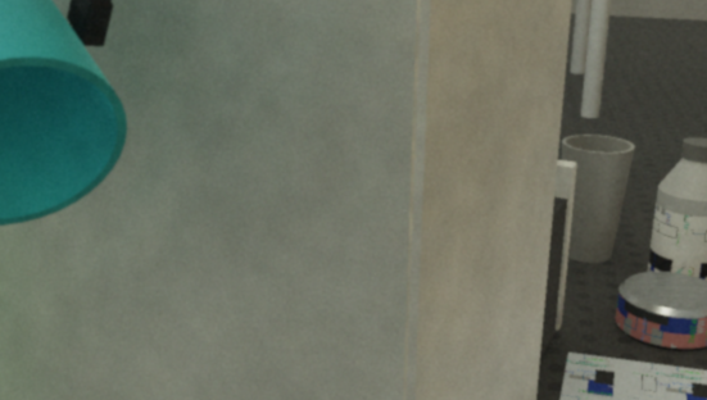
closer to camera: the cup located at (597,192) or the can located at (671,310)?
the can
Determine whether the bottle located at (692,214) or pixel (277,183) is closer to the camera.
pixel (277,183)
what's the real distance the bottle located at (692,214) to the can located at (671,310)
4.1 inches
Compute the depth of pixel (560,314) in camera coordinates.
28.7 inches
